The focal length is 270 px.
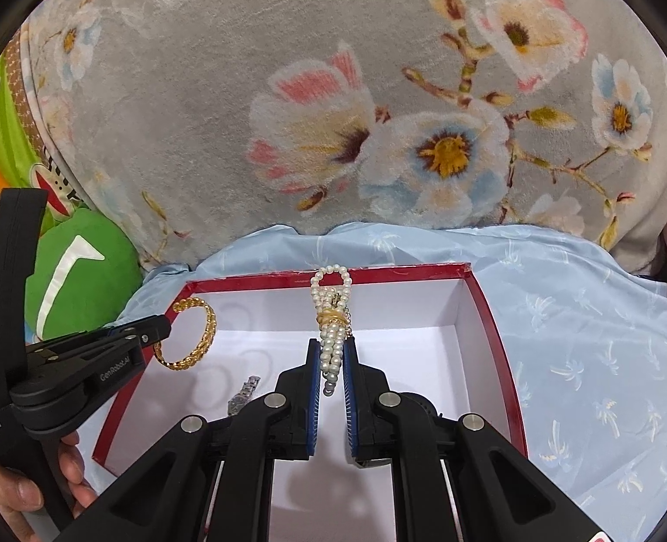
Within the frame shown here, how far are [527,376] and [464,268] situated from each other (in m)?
0.143

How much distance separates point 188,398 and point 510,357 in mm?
377

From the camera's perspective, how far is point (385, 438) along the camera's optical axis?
6.3cm

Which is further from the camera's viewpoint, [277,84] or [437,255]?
[437,255]

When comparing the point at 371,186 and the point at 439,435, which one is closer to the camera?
the point at 439,435

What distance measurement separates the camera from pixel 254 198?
1.287ft

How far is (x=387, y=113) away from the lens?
27.6 cm

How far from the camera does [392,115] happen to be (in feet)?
0.907

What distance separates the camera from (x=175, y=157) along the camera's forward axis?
1.091 feet

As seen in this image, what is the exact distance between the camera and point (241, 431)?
6.0cm

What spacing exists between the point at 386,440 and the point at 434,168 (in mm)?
333

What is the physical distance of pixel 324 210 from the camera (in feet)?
1.295

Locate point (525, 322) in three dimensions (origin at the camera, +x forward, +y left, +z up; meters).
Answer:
(0.261, -0.229, -0.060)

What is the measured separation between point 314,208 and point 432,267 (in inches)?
8.26

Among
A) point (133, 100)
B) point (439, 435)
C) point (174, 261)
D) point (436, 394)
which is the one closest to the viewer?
point (439, 435)

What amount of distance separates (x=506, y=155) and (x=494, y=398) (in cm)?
29.8

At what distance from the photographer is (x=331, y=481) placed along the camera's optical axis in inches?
7.15

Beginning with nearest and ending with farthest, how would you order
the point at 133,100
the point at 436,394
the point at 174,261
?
the point at 436,394 → the point at 133,100 → the point at 174,261

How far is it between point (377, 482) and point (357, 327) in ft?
0.582

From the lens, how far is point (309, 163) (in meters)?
0.336

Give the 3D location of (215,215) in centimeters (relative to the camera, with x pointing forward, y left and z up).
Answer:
(41.8, 19.7, 9.3)

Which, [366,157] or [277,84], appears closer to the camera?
[277,84]

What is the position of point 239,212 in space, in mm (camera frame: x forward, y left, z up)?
(413, 152, 96)
